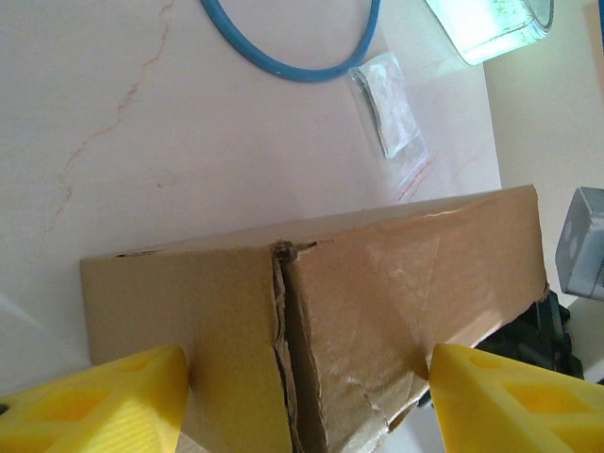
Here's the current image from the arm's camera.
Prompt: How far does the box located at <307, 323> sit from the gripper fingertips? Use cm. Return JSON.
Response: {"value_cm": 2.7}

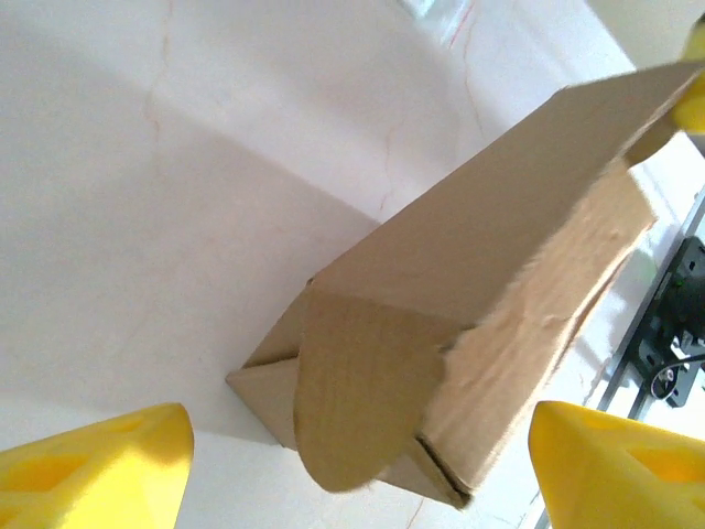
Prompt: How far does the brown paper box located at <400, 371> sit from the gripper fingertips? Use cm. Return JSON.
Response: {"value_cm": 2.3}

